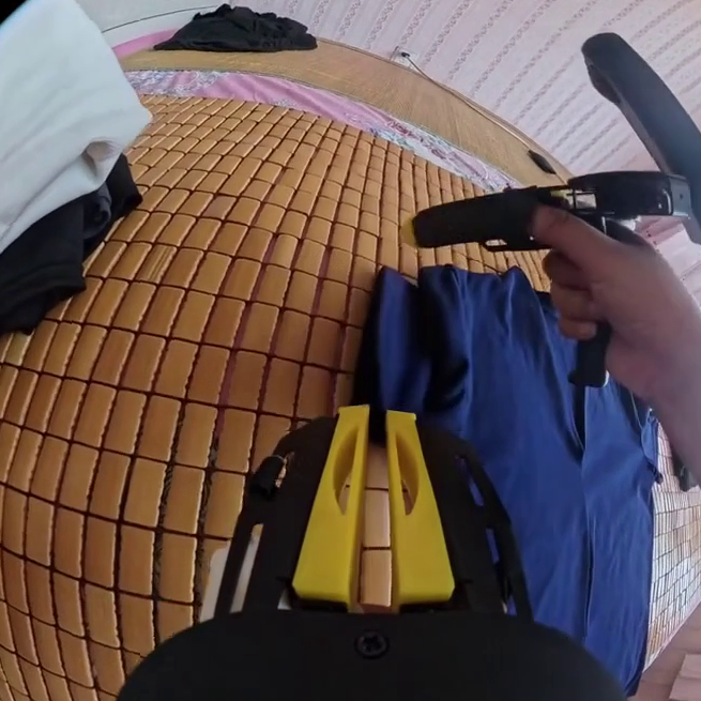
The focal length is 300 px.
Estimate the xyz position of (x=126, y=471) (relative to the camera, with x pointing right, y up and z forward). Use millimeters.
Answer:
(-137, -65, 146)

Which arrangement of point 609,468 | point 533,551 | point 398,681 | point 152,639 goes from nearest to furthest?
point 398,681
point 152,639
point 533,551
point 609,468

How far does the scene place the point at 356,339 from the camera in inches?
9.47

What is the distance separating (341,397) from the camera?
214mm

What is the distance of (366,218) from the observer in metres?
0.320

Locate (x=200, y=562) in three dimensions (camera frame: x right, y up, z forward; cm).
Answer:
(-9.1, -11.6, 13.5)

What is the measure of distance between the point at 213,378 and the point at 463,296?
238mm

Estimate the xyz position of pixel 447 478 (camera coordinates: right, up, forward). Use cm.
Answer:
(2.8, -3.7, 8.0)

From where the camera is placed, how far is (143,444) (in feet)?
0.516

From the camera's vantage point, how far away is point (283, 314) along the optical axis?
22.9cm

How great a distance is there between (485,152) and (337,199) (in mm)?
609

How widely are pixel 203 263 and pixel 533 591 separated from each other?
0.400 metres

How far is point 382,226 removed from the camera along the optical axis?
32.4cm

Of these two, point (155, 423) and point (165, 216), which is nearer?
point (155, 423)

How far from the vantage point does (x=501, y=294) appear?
33.1 centimetres

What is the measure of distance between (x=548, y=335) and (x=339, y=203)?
0.292 m

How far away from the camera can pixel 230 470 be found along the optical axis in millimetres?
168

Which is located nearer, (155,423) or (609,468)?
(155,423)

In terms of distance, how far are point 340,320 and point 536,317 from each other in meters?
0.258

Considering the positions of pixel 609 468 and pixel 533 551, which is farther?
pixel 609 468

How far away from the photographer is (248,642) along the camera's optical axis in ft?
0.122

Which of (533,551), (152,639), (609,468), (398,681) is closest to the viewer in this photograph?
(398,681)

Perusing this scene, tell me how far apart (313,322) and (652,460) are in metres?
0.592
